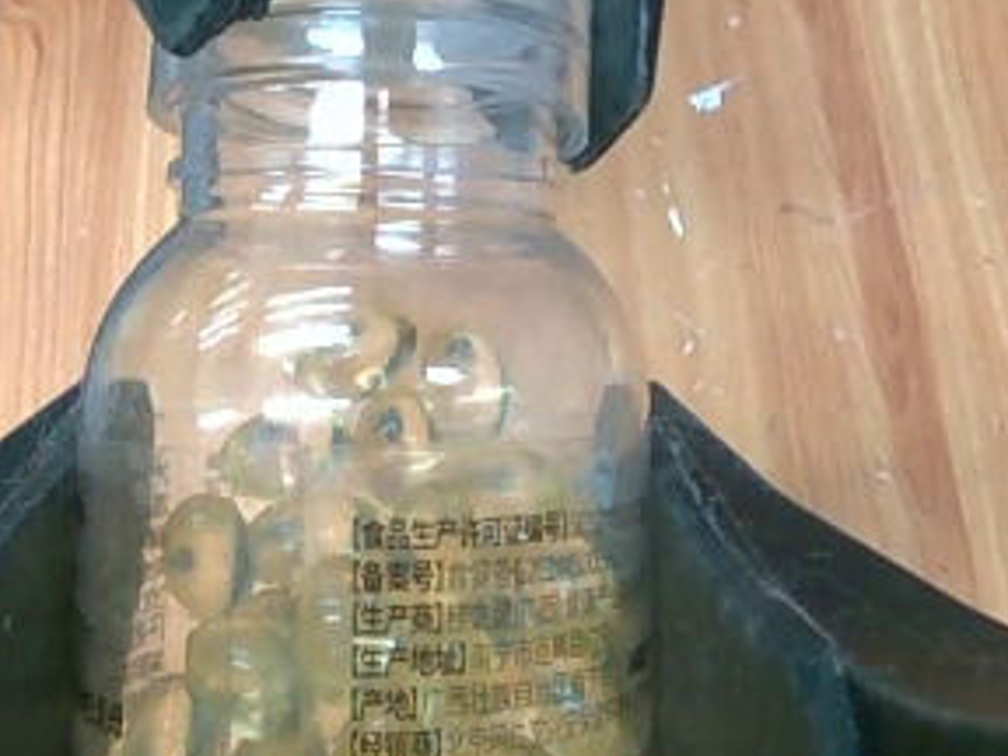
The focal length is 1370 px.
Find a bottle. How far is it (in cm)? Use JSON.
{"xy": [362, 596], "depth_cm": 9.9}
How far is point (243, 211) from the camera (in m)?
0.110
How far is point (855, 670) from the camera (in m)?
0.072
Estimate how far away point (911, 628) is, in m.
0.081
